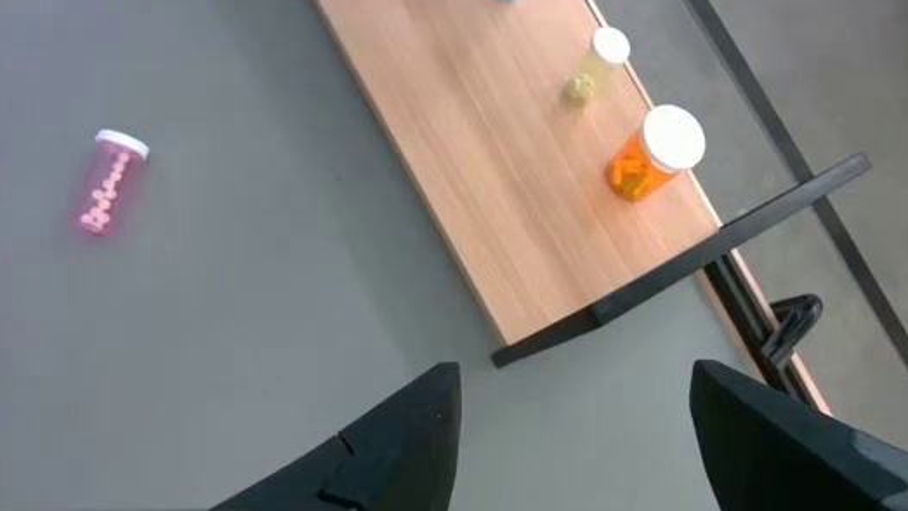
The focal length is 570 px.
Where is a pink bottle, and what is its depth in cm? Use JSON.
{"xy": [120, 150], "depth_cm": 35.1}
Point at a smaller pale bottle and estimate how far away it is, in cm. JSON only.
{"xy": [606, 54], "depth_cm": 36.8}
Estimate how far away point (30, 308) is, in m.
0.331
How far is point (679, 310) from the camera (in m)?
0.457
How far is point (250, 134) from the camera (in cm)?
39.1
